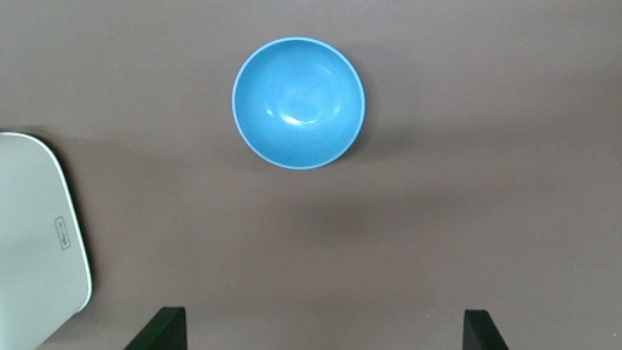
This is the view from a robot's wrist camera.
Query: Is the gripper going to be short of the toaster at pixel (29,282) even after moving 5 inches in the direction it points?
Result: yes
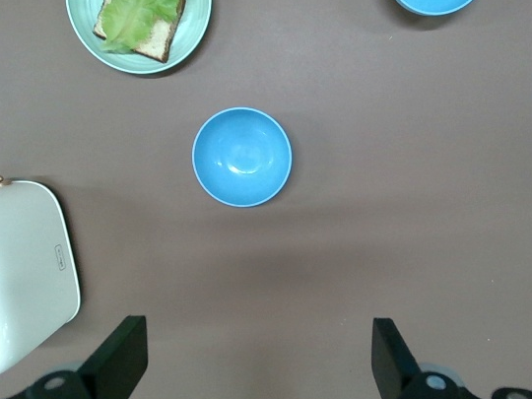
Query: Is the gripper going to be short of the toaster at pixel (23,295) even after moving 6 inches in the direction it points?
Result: yes
